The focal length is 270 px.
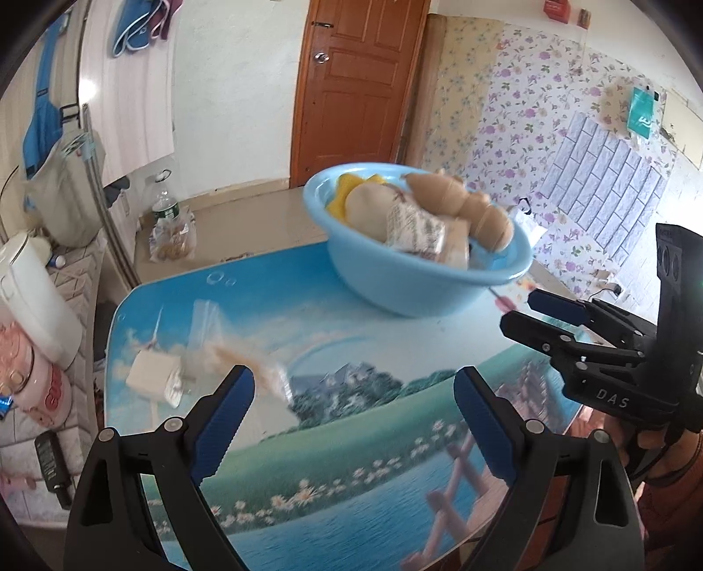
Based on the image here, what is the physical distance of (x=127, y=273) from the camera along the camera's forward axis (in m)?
0.478

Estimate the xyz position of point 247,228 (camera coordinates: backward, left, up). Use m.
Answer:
(-1.280, 0.541, 0.336)

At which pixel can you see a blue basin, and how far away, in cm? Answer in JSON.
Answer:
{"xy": [395, 303], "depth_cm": 25.2}

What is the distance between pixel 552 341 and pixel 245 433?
21.5cm

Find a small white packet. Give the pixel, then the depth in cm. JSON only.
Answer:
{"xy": [154, 377], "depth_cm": 16.0}

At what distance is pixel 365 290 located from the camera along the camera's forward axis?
0.875ft

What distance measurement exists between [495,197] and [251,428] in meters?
1.785

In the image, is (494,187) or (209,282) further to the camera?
(494,187)

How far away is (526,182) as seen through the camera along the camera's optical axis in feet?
4.125

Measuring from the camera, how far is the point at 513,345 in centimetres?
26.6

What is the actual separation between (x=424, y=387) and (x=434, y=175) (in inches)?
7.79

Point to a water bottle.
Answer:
(164, 206)

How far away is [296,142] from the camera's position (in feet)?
4.727

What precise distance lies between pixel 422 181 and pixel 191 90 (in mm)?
1395

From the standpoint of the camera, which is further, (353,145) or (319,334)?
(353,145)

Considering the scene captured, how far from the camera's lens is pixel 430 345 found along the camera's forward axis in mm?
253

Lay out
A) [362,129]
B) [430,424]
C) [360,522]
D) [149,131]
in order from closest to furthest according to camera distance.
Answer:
[360,522] → [430,424] → [149,131] → [362,129]

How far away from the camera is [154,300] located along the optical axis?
24.4 centimetres

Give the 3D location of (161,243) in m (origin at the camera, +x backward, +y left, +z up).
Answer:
(-1.046, 0.920, 0.246)

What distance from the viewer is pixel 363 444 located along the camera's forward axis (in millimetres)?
178
